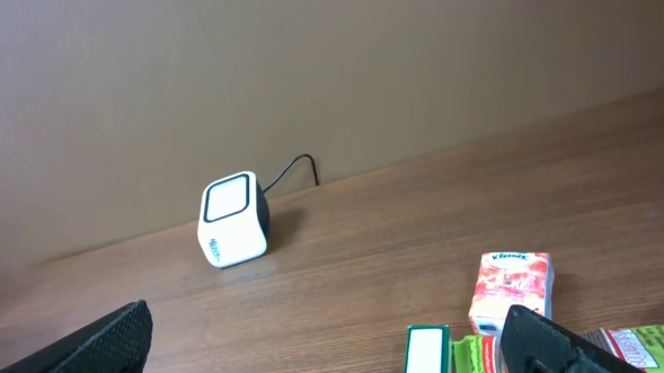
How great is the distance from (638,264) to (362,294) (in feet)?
0.761

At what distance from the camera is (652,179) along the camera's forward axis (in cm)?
37.0

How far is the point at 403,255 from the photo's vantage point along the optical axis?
0.400 m

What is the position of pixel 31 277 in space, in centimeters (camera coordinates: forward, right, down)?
(73.7, -62.0, 18.8)

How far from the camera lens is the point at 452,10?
517 mm

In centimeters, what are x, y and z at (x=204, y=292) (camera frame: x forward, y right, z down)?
(47.1, -16.5, 13.8)

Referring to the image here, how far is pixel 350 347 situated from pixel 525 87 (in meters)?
0.467

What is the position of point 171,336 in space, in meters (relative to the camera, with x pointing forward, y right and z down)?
(0.415, -0.184, 0.172)

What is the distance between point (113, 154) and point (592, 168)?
0.740 metres

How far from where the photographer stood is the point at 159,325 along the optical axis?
0.440 meters

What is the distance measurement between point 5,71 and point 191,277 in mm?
481

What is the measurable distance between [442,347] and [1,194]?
875 millimetres

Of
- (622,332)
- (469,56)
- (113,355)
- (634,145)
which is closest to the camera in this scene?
(113,355)

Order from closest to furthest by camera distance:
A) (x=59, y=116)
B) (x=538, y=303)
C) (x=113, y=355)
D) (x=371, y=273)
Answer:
(x=113, y=355)
(x=538, y=303)
(x=371, y=273)
(x=59, y=116)

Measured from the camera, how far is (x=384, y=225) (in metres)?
0.463

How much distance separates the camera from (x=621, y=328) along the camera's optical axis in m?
0.253

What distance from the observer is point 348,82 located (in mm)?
573

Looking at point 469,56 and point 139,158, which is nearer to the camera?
point 469,56

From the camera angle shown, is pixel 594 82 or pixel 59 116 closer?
pixel 594 82

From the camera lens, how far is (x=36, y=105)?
2.046 feet

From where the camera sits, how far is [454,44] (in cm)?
53.6

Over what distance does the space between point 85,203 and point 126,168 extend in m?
0.134

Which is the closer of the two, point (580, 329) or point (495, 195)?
point (580, 329)
